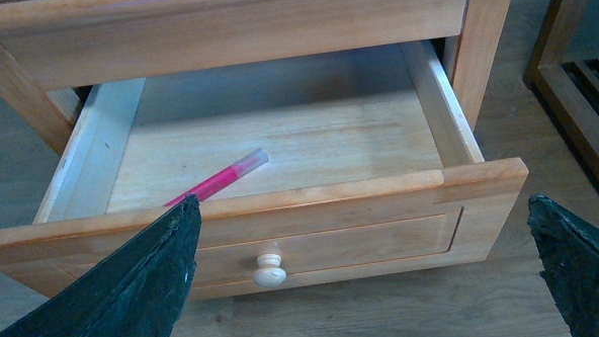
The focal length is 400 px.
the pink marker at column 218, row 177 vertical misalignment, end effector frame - down: 180 millimetres
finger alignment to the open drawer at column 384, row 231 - right: 36 millimetres; down: 154 millimetres
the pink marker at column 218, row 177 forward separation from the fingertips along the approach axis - 232 millimetres
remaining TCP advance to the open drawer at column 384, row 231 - 139 millimetres
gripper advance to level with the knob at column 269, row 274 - 119 millimetres
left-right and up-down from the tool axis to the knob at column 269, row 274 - left: 48 millimetres; down: 178 millimetres
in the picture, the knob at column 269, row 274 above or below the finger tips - below
